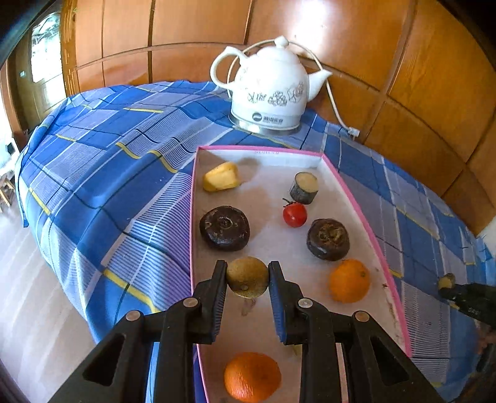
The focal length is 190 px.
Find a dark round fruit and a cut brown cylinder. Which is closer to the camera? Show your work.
Dark round fruit: pixel (224, 227), depth ≈ 16.6 cm
Cut brown cylinder: pixel (303, 191), depth ≈ 21.5 cm
Depths: 16.6 < 21.5
Answer: dark round fruit
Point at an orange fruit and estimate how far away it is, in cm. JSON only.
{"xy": [252, 375], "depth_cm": 8.6}
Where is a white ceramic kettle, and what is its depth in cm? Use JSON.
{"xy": [272, 88], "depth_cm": 26.7}
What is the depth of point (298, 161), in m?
0.268
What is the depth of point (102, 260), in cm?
14.5
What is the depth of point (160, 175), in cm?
22.7
